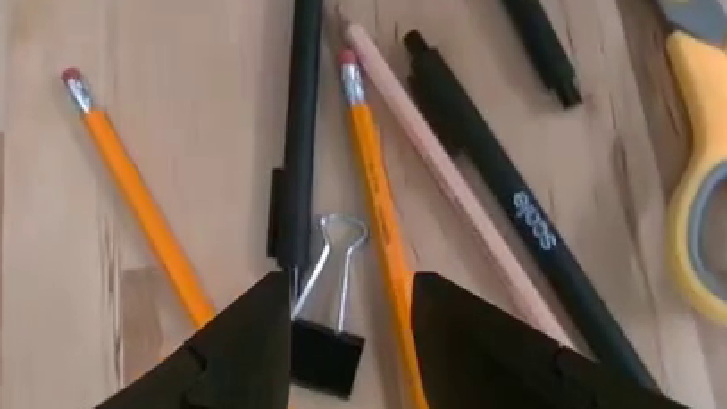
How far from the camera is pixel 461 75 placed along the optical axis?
19.3 centimetres

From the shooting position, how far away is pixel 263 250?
18.2 cm

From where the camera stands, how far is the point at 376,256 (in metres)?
0.181

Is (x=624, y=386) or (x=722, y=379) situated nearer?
(x=624, y=386)

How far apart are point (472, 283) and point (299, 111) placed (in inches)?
2.97

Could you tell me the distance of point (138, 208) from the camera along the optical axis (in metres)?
0.183

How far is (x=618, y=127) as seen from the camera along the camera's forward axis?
0.620 ft

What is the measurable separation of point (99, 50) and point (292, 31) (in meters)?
0.070

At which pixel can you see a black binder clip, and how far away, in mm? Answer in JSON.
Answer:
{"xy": [327, 340], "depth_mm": 173}

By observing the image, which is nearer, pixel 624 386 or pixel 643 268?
pixel 624 386

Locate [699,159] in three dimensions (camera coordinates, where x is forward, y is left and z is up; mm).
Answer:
(175, -95, 13)

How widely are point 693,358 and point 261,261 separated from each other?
0.415 feet

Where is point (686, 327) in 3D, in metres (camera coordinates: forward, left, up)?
(0.174, -0.090, -0.035)

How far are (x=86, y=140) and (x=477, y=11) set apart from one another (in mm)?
140

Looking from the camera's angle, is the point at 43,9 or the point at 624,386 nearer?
the point at 624,386

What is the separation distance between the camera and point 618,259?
179 millimetres

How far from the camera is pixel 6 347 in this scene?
0.179 metres

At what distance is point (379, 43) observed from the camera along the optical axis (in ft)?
0.639
